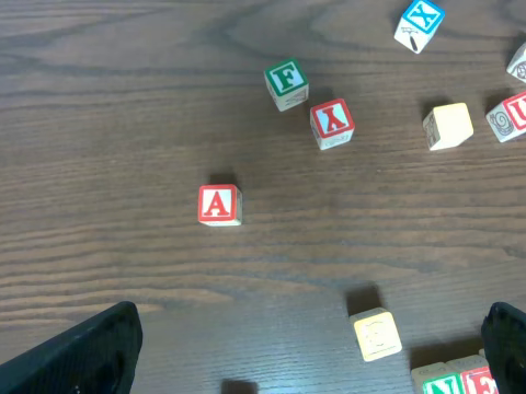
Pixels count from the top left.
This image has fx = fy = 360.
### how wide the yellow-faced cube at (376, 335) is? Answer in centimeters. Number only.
3.2

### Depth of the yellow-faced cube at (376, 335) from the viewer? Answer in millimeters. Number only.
271

